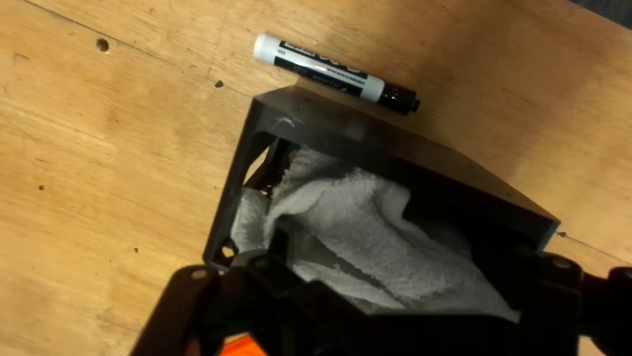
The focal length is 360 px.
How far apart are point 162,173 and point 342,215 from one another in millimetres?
194

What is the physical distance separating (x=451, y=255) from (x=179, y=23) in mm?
237

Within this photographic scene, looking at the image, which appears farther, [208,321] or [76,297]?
[76,297]

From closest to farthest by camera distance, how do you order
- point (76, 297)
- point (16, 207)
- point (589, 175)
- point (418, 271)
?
1. point (418, 271)
2. point (589, 175)
3. point (16, 207)
4. point (76, 297)

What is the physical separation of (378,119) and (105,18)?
0.694 ft

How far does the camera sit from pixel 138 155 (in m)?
0.291

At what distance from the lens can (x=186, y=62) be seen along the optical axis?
267 mm

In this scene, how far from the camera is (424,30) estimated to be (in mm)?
250

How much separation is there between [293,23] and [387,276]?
189 millimetres

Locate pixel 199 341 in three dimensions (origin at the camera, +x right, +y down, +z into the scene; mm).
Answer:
(-30, 41, 91)

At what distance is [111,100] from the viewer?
0.279 m

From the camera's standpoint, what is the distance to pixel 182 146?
286 mm

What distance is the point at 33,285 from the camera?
0.333 metres

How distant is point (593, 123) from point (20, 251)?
0.480 m

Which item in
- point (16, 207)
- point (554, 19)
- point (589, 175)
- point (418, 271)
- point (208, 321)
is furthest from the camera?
point (16, 207)

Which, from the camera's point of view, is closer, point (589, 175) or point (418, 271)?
point (418, 271)

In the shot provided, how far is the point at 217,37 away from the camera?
261 mm

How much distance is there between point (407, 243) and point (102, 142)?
10.11 inches

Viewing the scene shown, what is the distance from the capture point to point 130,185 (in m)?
0.299

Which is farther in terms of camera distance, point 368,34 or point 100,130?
point 100,130

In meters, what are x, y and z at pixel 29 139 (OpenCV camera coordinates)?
(-0.233, -0.033, 0.293)

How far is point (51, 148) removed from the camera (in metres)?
0.294

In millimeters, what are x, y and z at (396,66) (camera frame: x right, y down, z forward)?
(56, -81, 258)
